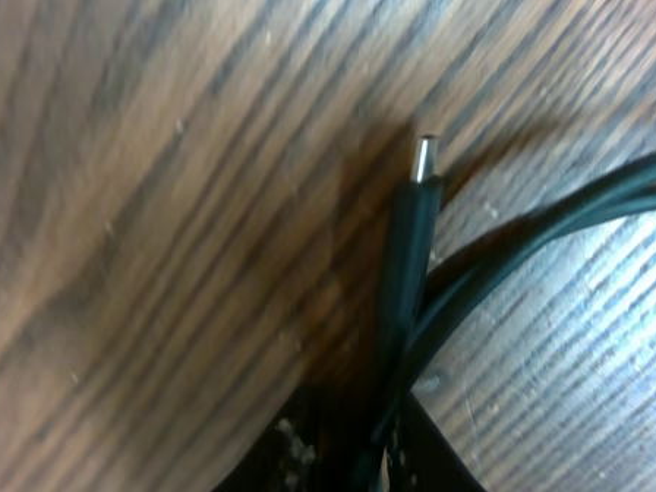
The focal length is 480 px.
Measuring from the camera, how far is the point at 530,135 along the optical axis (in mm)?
78

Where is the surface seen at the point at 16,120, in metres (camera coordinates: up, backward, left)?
(0.022, -0.088, 0.055)

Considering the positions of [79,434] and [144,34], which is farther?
[79,434]

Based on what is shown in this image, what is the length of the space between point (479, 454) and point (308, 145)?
7.2 centimetres

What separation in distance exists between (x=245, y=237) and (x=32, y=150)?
41 millimetres

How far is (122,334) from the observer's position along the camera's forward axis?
0.323 feet

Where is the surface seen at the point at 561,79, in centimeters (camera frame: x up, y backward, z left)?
(2.7, -7.4, -3.8)

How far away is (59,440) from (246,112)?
0.276ft

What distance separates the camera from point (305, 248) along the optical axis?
88 millimetres

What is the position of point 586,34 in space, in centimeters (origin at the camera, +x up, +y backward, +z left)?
(3.4, -7.2, -4.1)

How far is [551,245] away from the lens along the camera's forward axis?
8.2 cm

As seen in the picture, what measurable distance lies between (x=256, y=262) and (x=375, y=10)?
48 mm

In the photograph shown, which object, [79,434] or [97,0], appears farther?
[79,434]

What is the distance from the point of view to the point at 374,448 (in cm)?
9.2

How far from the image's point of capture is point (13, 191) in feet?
0.302

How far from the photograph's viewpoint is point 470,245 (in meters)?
0.084

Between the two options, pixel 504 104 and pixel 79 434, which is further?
pixel 79 434

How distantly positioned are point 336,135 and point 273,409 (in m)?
0.057

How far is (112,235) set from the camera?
0.303 feet

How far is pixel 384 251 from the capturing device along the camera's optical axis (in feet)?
0.278
